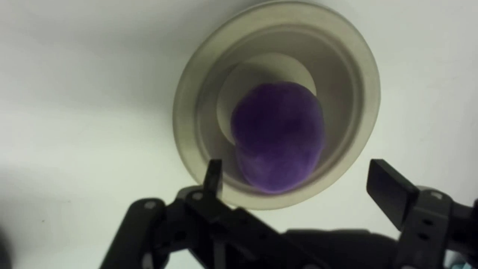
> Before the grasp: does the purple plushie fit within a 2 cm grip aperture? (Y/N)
N
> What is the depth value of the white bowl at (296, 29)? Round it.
19 cm
